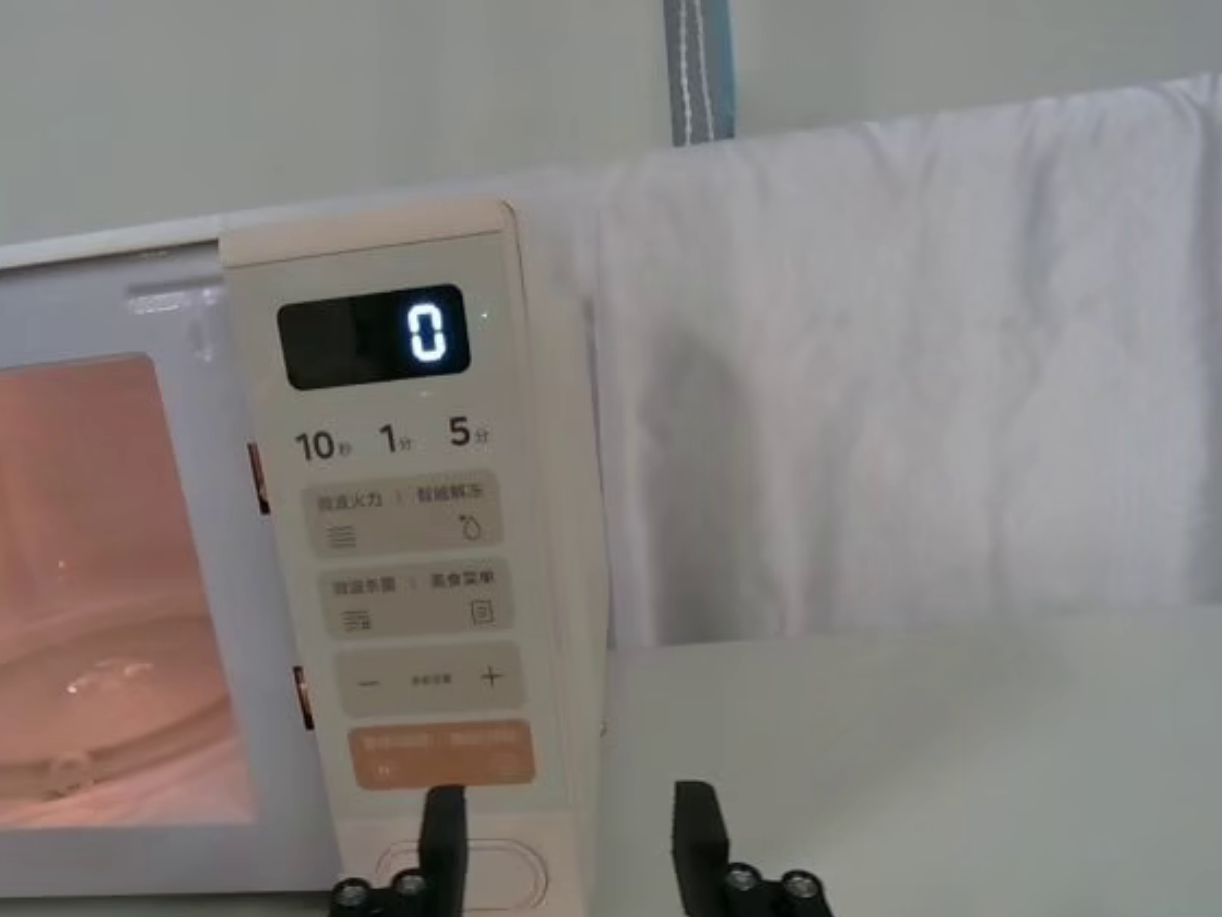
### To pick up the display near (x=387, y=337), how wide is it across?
2.3 centimeters.

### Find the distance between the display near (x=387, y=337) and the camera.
23.5 centimeters.

